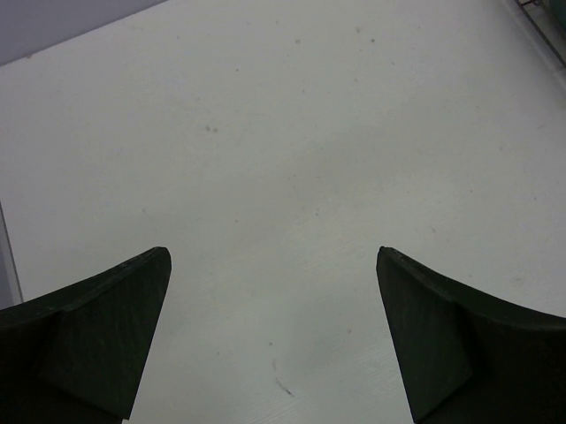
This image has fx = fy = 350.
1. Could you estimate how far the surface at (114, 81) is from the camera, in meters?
0.50 m
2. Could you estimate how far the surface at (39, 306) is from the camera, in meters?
0.08 m
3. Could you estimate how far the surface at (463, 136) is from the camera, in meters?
0.45 m
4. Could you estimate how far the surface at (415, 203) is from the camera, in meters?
0.43 m
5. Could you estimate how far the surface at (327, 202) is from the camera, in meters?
0.44 m
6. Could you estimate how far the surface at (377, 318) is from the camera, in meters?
0.40 m
